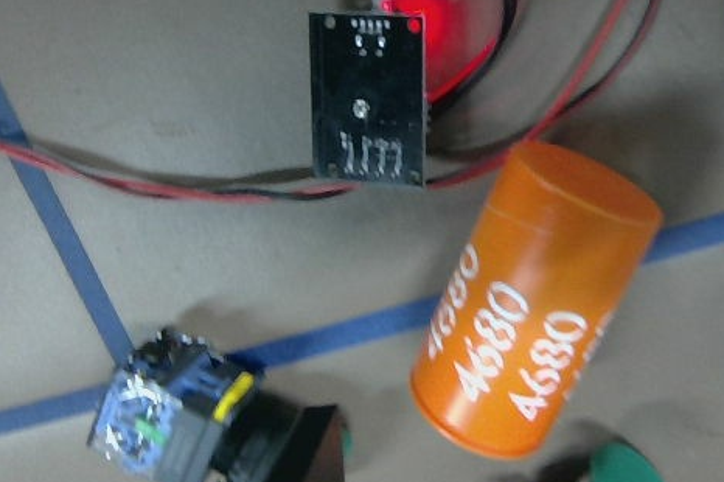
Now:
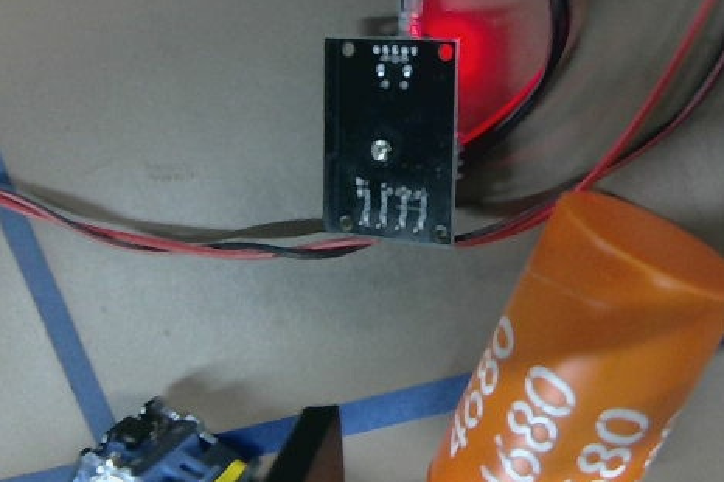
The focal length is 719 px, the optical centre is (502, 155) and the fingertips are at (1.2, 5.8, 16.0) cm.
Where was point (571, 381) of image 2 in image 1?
[524, 293]
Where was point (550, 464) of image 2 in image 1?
[510, 358]
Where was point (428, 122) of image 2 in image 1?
[400, 84]
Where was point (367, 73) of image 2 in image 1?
[347, 43]
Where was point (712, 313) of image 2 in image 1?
[635, 237]
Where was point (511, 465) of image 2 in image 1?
[480, 361]
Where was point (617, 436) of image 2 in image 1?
[561, 333]
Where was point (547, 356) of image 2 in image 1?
[505, 274]
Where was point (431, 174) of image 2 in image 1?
[404, 129]
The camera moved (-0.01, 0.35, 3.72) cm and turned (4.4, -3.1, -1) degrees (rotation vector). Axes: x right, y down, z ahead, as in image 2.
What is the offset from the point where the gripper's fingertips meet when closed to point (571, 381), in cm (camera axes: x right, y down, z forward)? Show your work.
Same point in image 1: (524, 293)
Lens distortion: small
Corrected for the turn = (524, 293) rotated by (-4.4, 3.1, 1) degrees = (561, 352)
Disparity in y = 352 - 381 = -29 px
Pixels from centre = 352 - 155 = 197 px
Depth = (focal length * move down - pixels from centre * move ahead) / disparity = (719 * 0.35 - 197 * 3.72) / (-29) = (251.65 - 732.84) / (-29) = -481.19 / (-29) = 16.6 cm
Right of the camera = (x - centre x) * depth / focal length = (571 - 502) * 16.6 / 719 = 1.6 cm
Down from the camera = (y - centre y) * depth / focal length = (381 - 155) * 16.6 / 719 = 5.2 cm
From the fingertips = (right, down, depth) - fingertips = (1.6, 5.2, 16.6) - (1.2, 5.8, 16.0) = (0.4, -0.6, 0.6) cm
If I closed now, would that point be between the fingertips? maybe
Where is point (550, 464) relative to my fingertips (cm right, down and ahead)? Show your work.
Same point in image 1: (510, 358)
Lens distortion: small
Corrected for the turn = (510, 358) rotated by (-4.4, 3.1, 1) degrees = (546, 420)
Disparity in y = 420 - 464 = -44 px
Pixels from centre = 420 - 155 = 265 px
Depth = (focal length * move down - pixels from centre * move ahead) / disparity = (719 * 0.35 - 265 * 3.72) / (-44) = (251.65 - 985.8) / (-44) = -734.15 / (-44) = 16.7 cm
Right of the camera = (x - centre x) * depth / focal length = (550 - 502) * 16.7 / 719 = 1.1 cm
Down from the camera = (y - centre y) * depth / focal length = (464 - 155) * 16.7 / 719 = 7.2 cm
From the fingertips = (right, down, depth) - fingertips = (1.1, 7.2, 16.7) - (1.2, 5.8, 16.0) = (-0.1, 1.4, 0.7) cm
If I closed now, would that point be between the fingertips? maybe
